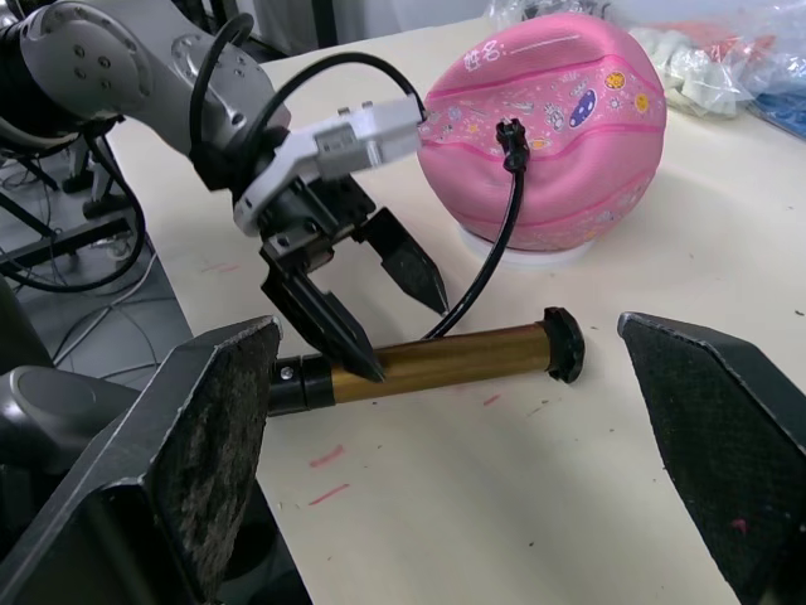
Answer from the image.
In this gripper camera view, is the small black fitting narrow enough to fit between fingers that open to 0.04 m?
Yep.
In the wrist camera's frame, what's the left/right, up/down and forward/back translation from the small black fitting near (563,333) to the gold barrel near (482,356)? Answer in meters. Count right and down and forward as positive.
-0.049, 0.013, -0.006
